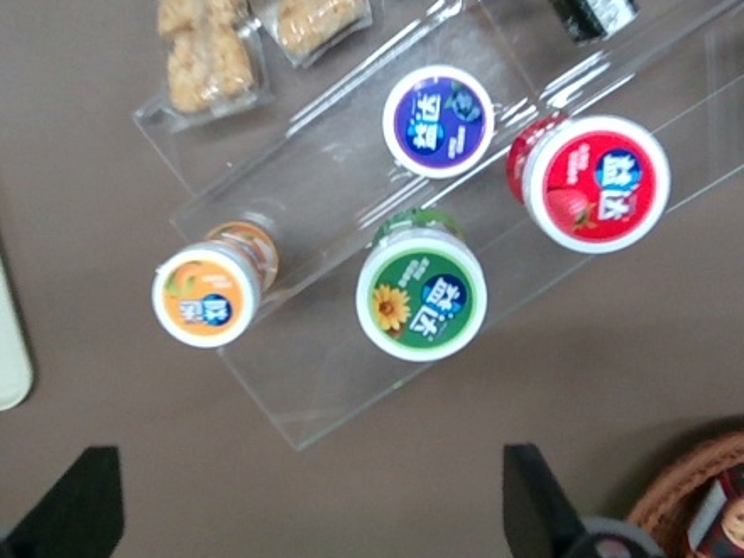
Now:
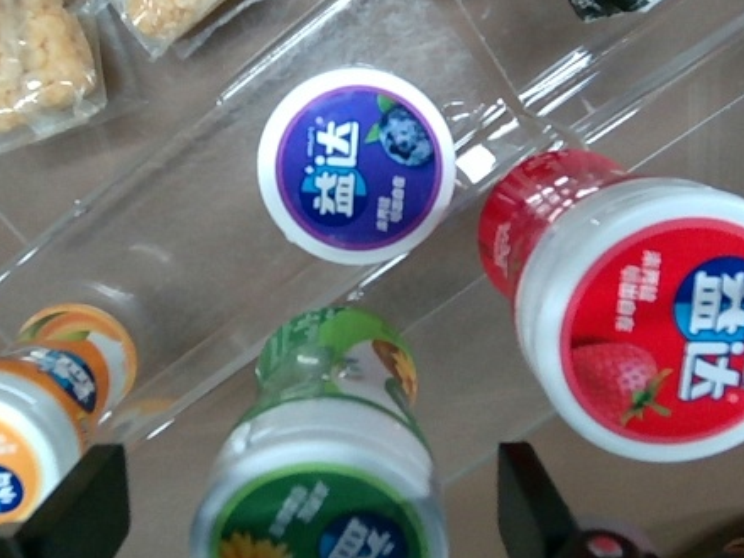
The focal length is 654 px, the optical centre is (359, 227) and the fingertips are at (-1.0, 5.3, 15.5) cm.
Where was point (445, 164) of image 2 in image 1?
[488, 120]
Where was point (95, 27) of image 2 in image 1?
[250, 45]
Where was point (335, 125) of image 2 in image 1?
[427, 97]
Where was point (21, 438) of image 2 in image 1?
[234, 278]
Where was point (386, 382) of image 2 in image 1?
[451, 235]
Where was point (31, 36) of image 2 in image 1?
[215, 49]
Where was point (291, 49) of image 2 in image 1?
[391, 59]
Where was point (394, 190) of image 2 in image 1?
[459, 134]
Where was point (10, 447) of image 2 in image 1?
[228, 283]
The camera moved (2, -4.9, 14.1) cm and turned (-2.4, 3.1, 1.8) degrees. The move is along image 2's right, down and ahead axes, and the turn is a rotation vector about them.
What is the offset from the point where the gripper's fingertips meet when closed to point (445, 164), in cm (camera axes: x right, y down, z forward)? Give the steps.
Same point in image 1: (488, 120)
Lens distortion: small
Without the rotation = (488, 120) rotated by (2.4, -3.1, -1.8) degrees = (449, 89)
Shift in y = 89 − 164 = -75 px
Pixels from centre = 89 − 227 = -138 px
Depth = (focal length × move down − pixels from centre × move ahead) ÷ shift = (654 × (-4.9) − (-138) × 14.1) ÷ (-75) = (-3204.6 − (-1945.8)) ÷ (-75) = -1258.8 ÷ (-75) = 16.8 cm
Right of the camera = (x − centre x) × depth ÷ focal length = (445 − 359) × 16.8 ÷ 654 = 2.2 cm
Down from the camera = (y − centre y) × depth ÷ focal length = (164 − 227) × 16.8 ÷ 654 = -1.6 cm
Offset = (right, down, depth) − fingertips = (2.2, -1.6, 16.8) − (-1.0, 5.3, 15.5) = (3.2, -6.9, 1.3) cm
Is that point where the fingertips would close? no
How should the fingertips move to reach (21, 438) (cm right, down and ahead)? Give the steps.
Same point in image 1: (234, 278)
Lens distortion: small
Without the rotation = (234, 278) rotated by (2.4, -3.1, -1.8) degrees = (199, 255)
Shift in y = 255 − 438 = -183 px
Pixels from centre = 255 − 227 = 28 px
Depth = (focal length × move down − pixels from centre × move ahead) ÷ shift = (654 × (-4.9) − 28 × 14.1) ÷ (-183) = (-3204.6 − 394.8) ÷ (-183) = -3599.4 ÷ (-183) = 19.7 cm
Right of the camera = (x − centre x) × depth ÷ focal length = (21 − 359) × 19.7 ÷ 654 = -10.2 cm
Down from the camera = (y − centre y) × depth ÷ focal length = (438 − 227) × 19.7 ÷ 654 = 6.4 cm
Offset = (right, down, depth) − fingertips = (-10.2, 6.4, 19.7) − (-1.0, 5.3, 15.5) = (-9.2, 1.1, 4.2) cm
Is that point where the fingertips would close? no
